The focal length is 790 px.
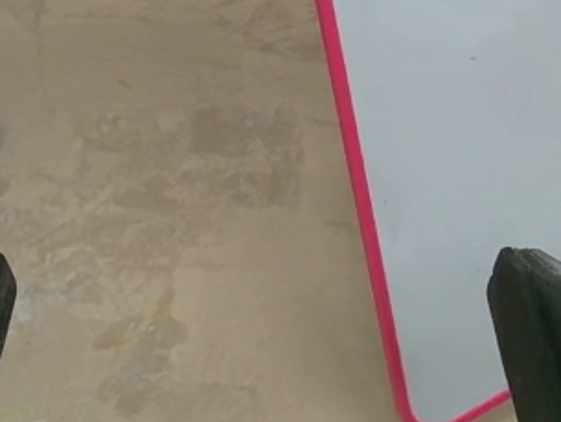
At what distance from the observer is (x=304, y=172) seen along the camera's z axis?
501 millimetres

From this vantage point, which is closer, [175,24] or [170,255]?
[170,255]

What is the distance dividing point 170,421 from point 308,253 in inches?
4.85

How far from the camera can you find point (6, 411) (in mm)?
402

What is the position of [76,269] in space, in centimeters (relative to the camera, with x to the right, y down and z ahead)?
(-11.3, 3.2, 44.8)

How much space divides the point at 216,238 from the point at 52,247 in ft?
0.303

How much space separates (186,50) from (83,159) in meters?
0.115

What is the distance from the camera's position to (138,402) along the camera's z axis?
1.344 feet

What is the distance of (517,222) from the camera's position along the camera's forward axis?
1.229 feet

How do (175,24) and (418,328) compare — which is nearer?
(418,328)

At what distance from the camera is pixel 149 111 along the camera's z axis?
51.8 centimetres

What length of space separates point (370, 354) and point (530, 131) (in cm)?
15.0

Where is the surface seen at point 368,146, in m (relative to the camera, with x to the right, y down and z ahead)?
(0.037, -0.027, 0.329)

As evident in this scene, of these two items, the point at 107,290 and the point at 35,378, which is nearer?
the point at 35,378

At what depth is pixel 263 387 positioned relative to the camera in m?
0.420

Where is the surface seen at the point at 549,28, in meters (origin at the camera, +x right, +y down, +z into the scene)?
(0.124, -0.084, 0.353)

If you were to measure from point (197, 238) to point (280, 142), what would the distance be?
90 millimetres

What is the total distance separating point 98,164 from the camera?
0.491 metres

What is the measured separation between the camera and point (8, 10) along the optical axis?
0.560 metres

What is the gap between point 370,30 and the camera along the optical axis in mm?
315

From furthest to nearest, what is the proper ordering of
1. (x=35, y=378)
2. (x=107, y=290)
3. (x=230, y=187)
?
(x=230, y=187) > (x=107, y=290) > (x=35, y=378)

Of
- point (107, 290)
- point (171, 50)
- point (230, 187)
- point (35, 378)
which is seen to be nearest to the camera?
point (35, 378)

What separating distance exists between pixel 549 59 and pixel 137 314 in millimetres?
250
